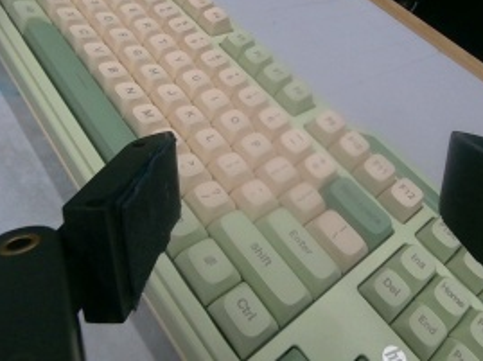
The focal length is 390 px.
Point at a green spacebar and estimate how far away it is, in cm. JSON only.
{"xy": [106, 130], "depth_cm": 18.3}
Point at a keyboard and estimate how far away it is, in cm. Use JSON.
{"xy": [315, 268], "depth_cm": 16.3}
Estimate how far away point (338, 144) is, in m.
0.213
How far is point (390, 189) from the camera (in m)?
0.198
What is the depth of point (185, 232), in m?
0.158
